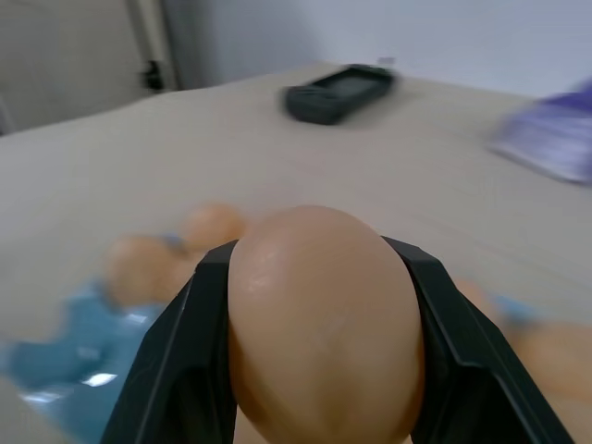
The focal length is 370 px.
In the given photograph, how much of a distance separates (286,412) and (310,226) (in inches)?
1.29

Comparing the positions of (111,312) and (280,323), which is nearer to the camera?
(280,323)

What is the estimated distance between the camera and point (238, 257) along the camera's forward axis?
72 mm

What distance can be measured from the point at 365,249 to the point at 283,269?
1.6 centimetres

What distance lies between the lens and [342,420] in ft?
0.188

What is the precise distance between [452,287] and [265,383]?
3.9 cm

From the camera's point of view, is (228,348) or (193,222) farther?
(193,222)

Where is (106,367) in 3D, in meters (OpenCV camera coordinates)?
(-0.088, 0.070, 0.173)

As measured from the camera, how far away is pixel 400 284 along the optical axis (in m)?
0.067

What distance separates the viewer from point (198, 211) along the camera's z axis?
234 mm

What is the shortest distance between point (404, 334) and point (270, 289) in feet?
0.079

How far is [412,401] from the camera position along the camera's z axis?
61mm

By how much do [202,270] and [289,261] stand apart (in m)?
0.019

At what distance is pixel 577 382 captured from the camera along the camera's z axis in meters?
0.132

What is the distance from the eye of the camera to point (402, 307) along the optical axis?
6.4 centimetres

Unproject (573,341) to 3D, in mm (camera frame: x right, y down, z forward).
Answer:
(113, 48, 144)

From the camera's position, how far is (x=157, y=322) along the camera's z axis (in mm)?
62

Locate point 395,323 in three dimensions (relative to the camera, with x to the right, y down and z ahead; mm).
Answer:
(18, 17, 61)

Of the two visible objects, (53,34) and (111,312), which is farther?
(53,34)

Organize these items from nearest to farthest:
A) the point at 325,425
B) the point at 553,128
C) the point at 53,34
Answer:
the point at 325,425 < the point at 553,128 < the point at 53,34

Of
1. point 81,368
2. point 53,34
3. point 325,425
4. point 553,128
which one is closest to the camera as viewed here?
point 325,425

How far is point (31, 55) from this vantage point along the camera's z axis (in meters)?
0.808
